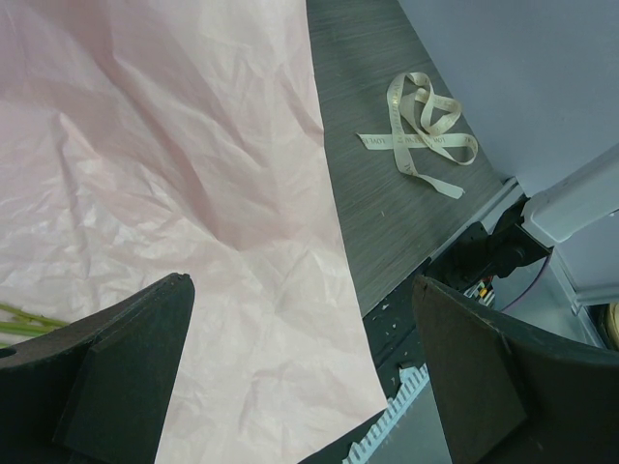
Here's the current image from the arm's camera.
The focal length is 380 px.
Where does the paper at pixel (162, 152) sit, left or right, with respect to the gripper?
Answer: left
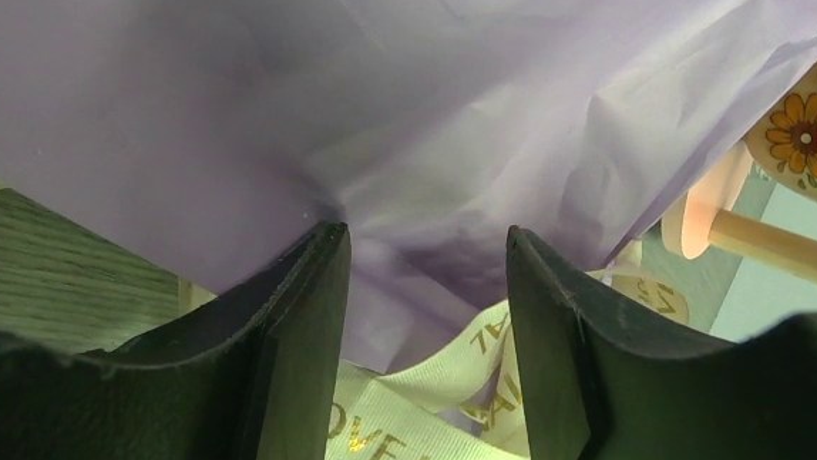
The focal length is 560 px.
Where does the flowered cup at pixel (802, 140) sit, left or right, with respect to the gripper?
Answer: right
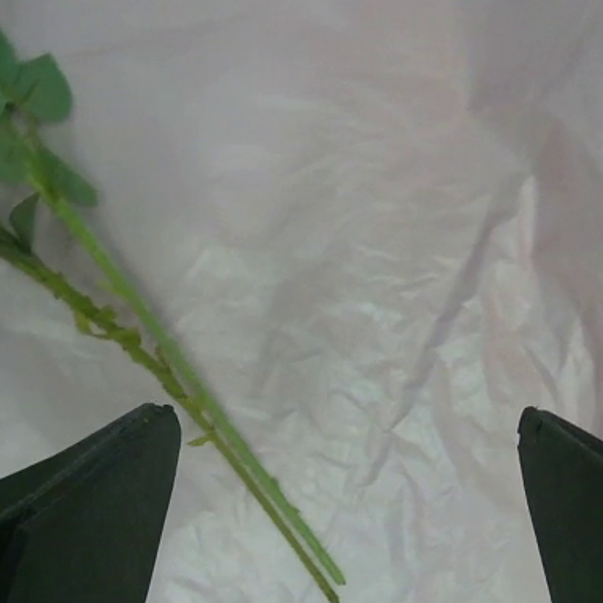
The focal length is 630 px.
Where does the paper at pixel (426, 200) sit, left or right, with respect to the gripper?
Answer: right
